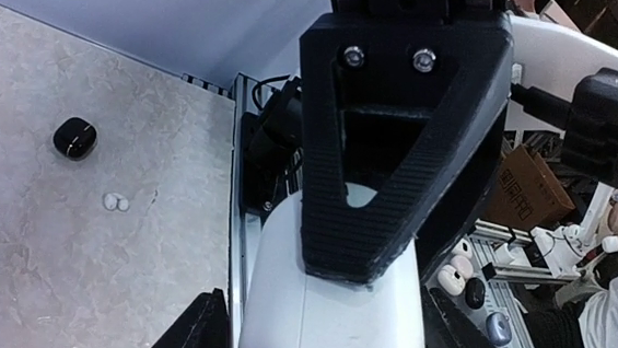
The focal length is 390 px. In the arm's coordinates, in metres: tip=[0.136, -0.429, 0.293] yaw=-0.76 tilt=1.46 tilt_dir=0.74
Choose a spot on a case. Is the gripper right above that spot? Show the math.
Case: pixel (330, 320)
Spot straight below the gripper: (319, 309)
Offset right in the picture: about -0.009 m (measured in the arm's xy plane; from this camera angle, the point appears right of the landing spot)
Offset up in the picture: about -0.014 m
Picture right, in the arm's axes = (cos(yaw), sin(yaw)) = (cos(-0.76), sin(-0.76)) = (0.725, -0.689)
Picture up, in the arm's axes = (-sin(yaw), cos(yaw)) = (0.689, 0.725)
Move = offset right * picture right + offset up * picture up = -0.009 * (0.725, -0.689) + (-0.014) * (0.689, 0.725) = (-0.016, -0.004) m
Goal = tip + move = (0.136, -0.429) + (-0.016, -0.004) = (0.120, -0.433) m
Distance to move = sqrt((-0.016)^2 + (-0.004)^2) = 0.016 m
Lined up (within 0.02 m)? 0.016 < 0.02, so yes
